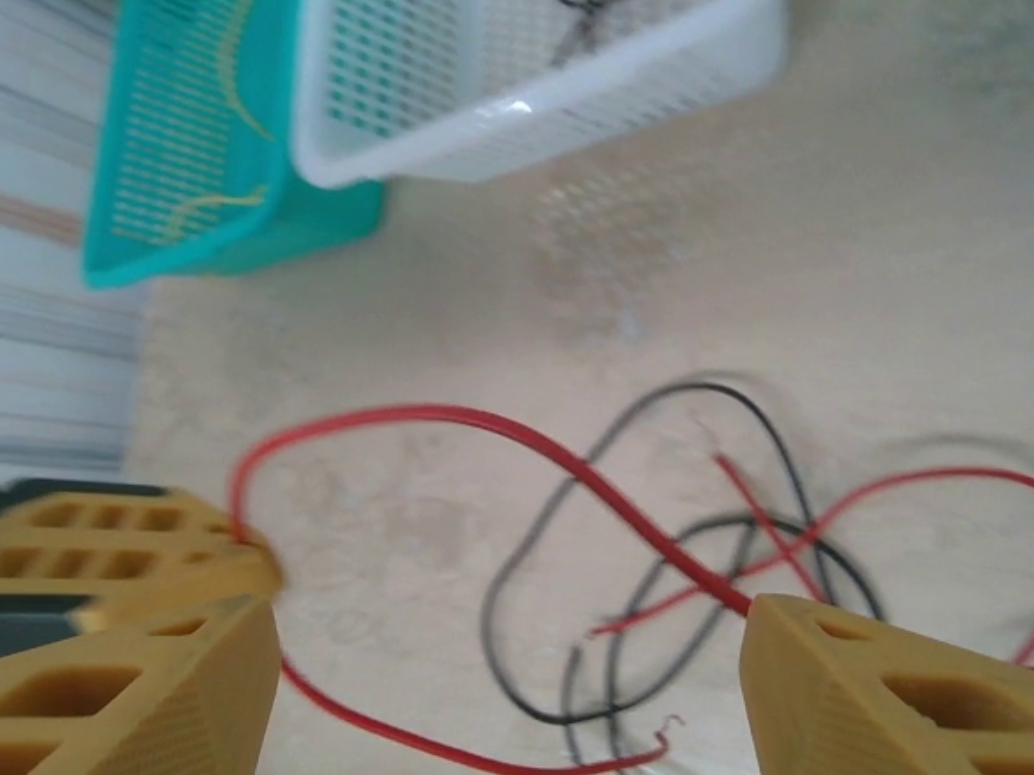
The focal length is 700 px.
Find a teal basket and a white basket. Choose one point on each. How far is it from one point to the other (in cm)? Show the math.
Teal basket: pixel (179, 146), depth ≈ 58.9 cm
White basket: pixel (428, 75), depth ≈ 42.7 cm
Offset across the image ≈ 22.9 cm
Depth offset = 58.9 − 42.7 = 16.2 cm
Distance = √(offset across the image² + depth offset²) = √(22.9² + 16.2²) = 28.1 cm
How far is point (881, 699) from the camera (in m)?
0.07
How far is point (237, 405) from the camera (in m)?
0.56
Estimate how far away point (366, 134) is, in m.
0.39
